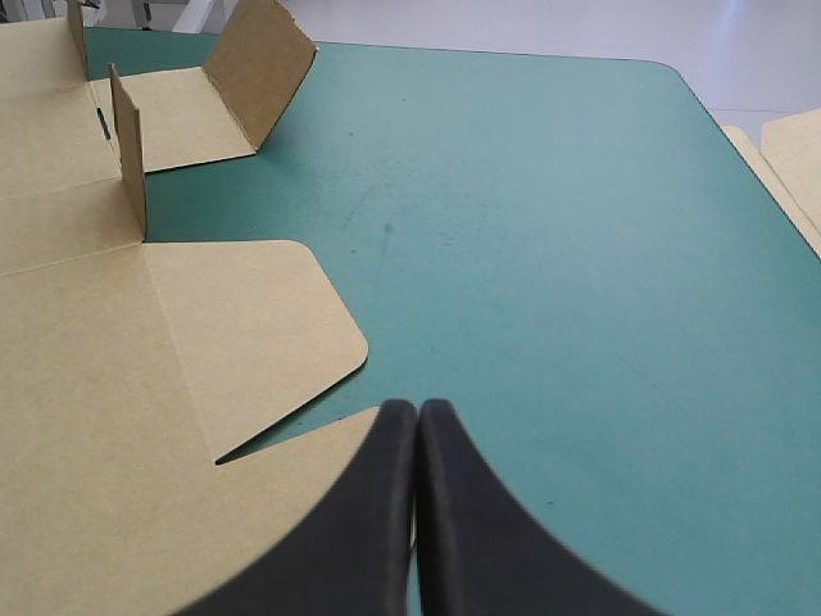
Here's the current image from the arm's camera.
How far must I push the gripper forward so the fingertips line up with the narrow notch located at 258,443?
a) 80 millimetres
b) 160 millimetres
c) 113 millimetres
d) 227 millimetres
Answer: b
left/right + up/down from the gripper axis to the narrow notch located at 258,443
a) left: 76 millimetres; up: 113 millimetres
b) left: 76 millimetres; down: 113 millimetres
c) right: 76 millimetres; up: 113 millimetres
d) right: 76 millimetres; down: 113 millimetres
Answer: b
